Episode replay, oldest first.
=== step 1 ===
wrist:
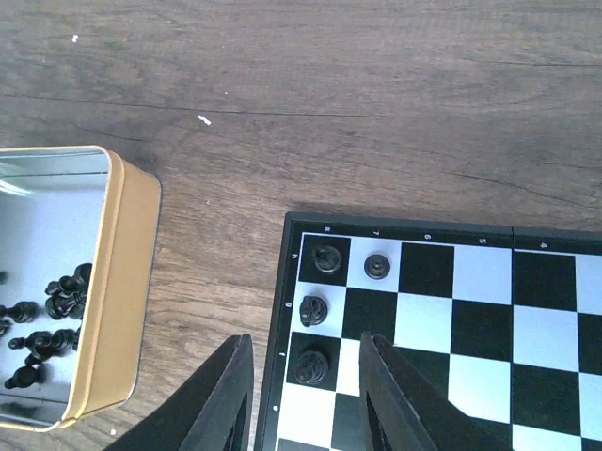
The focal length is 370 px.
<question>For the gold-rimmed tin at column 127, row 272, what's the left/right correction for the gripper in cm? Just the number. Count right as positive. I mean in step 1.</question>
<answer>-12.4</answer>
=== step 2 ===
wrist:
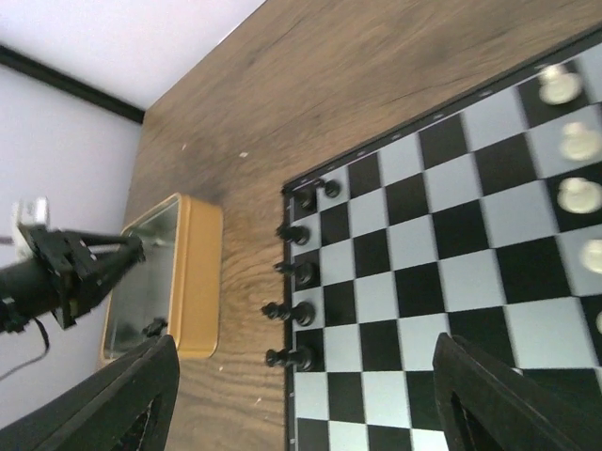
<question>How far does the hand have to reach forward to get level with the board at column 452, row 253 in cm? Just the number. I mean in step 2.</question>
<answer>12.2</answer>
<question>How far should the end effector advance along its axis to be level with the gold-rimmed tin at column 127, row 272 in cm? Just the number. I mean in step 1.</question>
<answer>14.4</answer>
